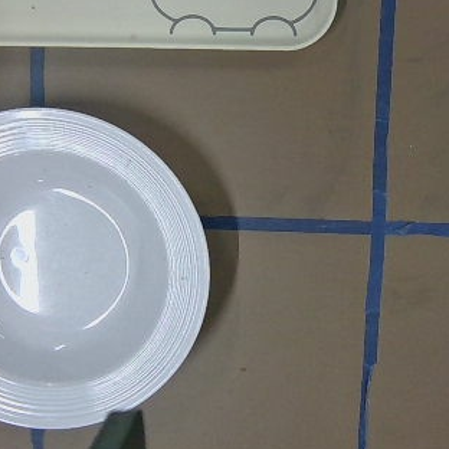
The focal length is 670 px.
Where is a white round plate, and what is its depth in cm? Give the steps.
Position in the image: (43, 262)
Endpoints: (44, 110), (44, 428)
Span in the image = 428 - 110 = 318 px
True span ≈ 22.5 cm
Distance from the camera = focal length * true span / span in the image = 670 * 22.5 / 318 = 47.4 cm
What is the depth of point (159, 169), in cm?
44.4
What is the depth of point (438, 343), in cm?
49.3
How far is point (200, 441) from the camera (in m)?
0.504
